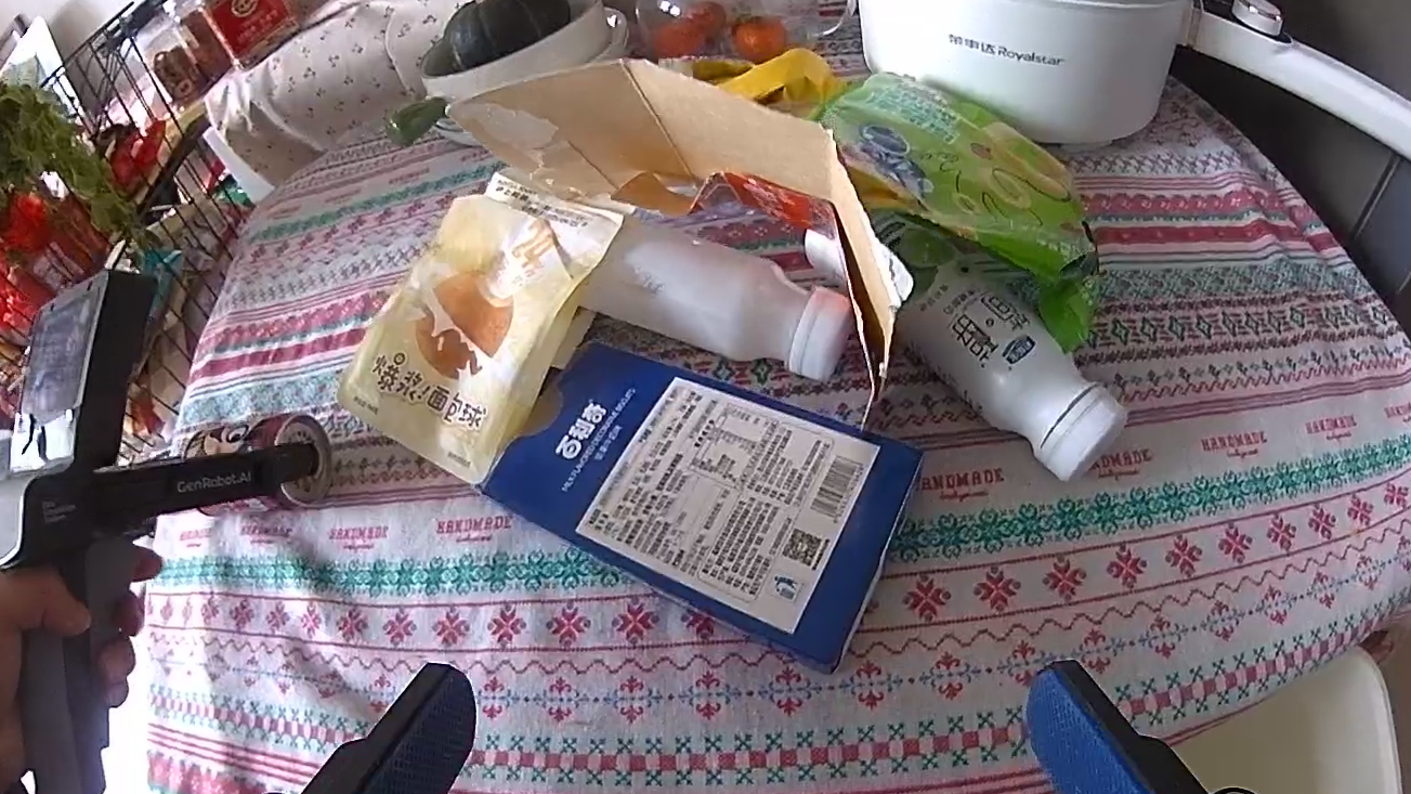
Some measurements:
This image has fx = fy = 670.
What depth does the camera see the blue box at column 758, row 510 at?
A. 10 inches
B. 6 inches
A. 10 inches
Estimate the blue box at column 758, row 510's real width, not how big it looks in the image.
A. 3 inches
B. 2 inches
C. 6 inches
A. 3 inches
